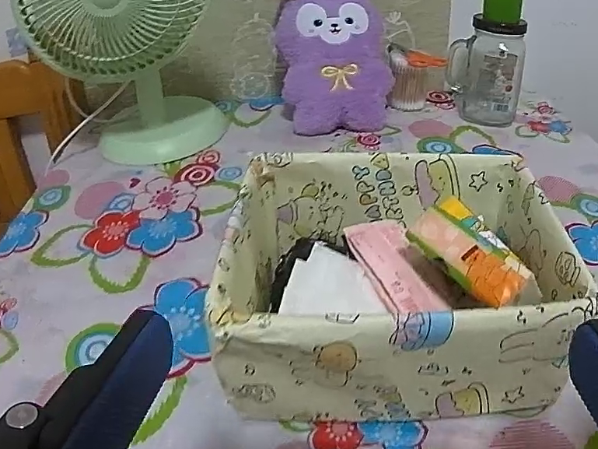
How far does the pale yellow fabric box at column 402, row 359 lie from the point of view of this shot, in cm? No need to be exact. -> 21 cm
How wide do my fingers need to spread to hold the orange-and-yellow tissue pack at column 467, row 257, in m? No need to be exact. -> 0.03 m
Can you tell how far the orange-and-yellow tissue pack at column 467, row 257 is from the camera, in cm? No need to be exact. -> 24 cm
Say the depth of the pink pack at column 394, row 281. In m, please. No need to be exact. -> 0.26 m
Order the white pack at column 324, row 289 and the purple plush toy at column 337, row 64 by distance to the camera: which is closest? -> the white pack
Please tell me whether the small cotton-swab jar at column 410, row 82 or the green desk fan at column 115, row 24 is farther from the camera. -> the small cotton-swab jar
